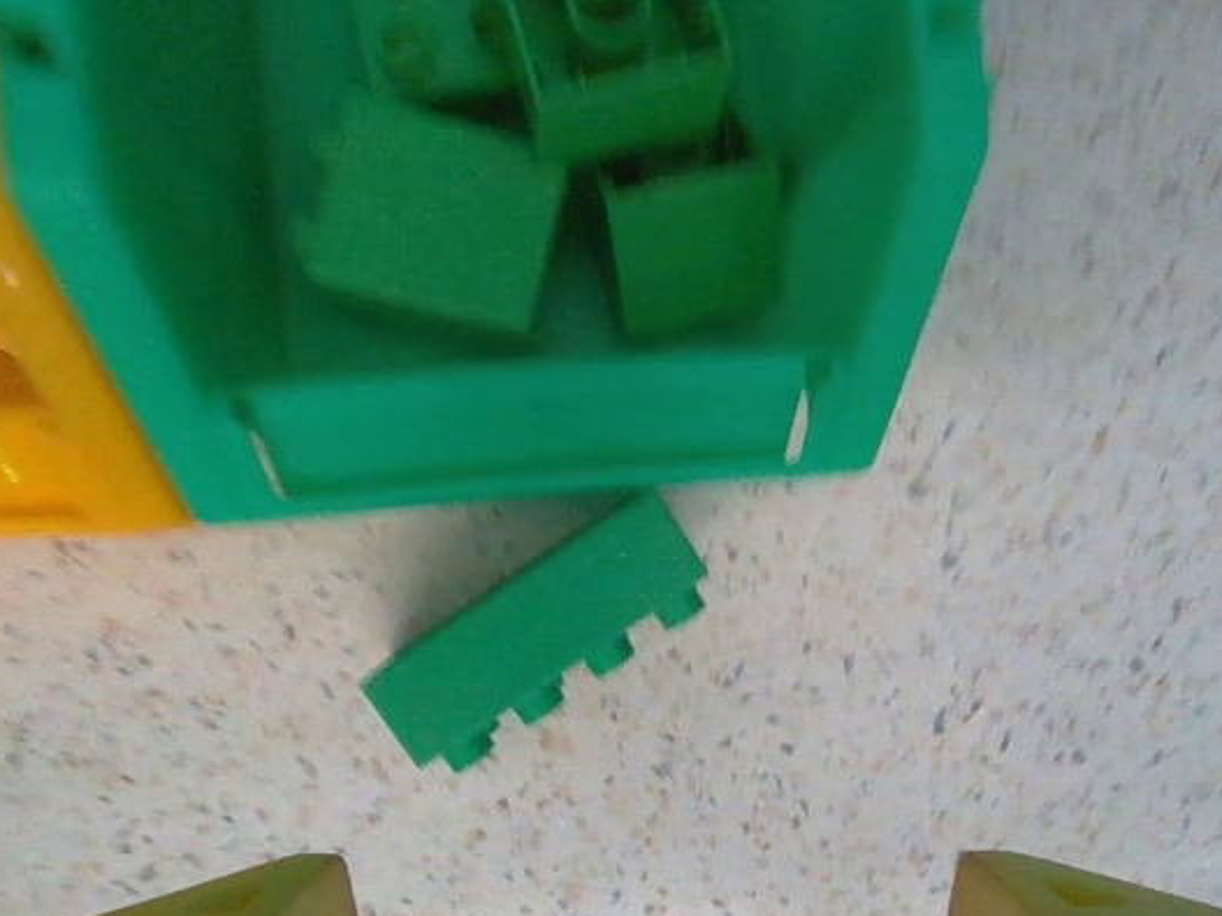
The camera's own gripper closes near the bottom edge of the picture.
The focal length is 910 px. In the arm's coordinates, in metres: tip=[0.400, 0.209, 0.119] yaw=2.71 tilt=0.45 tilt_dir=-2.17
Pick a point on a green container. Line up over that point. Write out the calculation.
Green container: pixel (163, 121)
Going straight down, the gripper lands at: (612, 721)
Error right in the picture ~ -0.064 m
Error up in the picture ~ 0.098 m
Picture right, in the arm's axes = (cos(yaw), sin(yaw)) = (cos(2.71), sin(2.71)) = (-0.908, 0.418)
Picture up, in the arm's axes = (-sin(yaw), cos(yaw)) = (-0.418, -0.908)
Move = error right * picture right + error up * picture up = -0.064 * (-0.908, 0.418) + 0.098 * (-0.418, -0.908) = (0.017, -0.116) m
Target = tip + move = (0.400, 0.209) + (0.017, -0.116) = (0.417, 0.093) m
Distance to move = sqrt(0.017**2 + (-0.116)**2) = 0.117 m
Already lined up (within 0.02 m)? 0.117 >= 0.02, so no
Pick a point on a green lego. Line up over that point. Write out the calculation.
Green lego: pixel (566, 613)
Going straight down, the gripper lands at: (612, 721)
Error right in the picture ~ -0.009 m
Error up in the picture ~ 0.026 m
Picture right, in the arm's axes = (cos(yaw), sin(yaw)) = (cos(2.71), sin(2.71)) = (-0.908, 0.418)
Picture up, in the arm's axes = (-sin(yaw), cos(yaw)) = (-0.418, -0.908)
Move = error right * picture right + error up * picture up = -0.009 * (-0.908, 0.418) + 0.026 * (-0.418, -0.908) = (-0.003, -0.027) m
Target = tip + move = (0.400, 0.209) + (-0.003, -0.027) = (0.397, 0.182) m
Distance to move = sqrt((-0.003)**2 + (-0.027)**2) = 0.027 m
Already lined up (within 0.02 m)? 0.027 >= 0.02, so no
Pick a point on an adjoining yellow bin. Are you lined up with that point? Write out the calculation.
Adjoining yellow bin: pixel (19, 439)
Going straight down, the gripper lands at: (612, 721)
Error right in the picture ~ -0.094 m
Error up in the picture ~ 0.056 m
Picture right, in the arm's axes = (cos(yaw), sin(yaw)) = (cos(2.71), sin(2.71)) = (-0.908, 0.418)
Picture up, in the arm's axes = (-sin(yaw), cos(yaw)) = (-0.418, -0.908)
Move = error right * picture right + error up * picture up = -0.094 * (-0.908, 0.418) + 0.056 * (-0.418, -0.908) = (0.062, -0.090) m
Target = tip + move = (0.400, 0.209) + (0.062, -0.090) = (0.462, 0.119) m
Distance to move = sqrt(0.062**2 + (-0.090)**2) = 0.109 m
Lined up (within 0.02 m)? 0.109 >= 0.02, so no
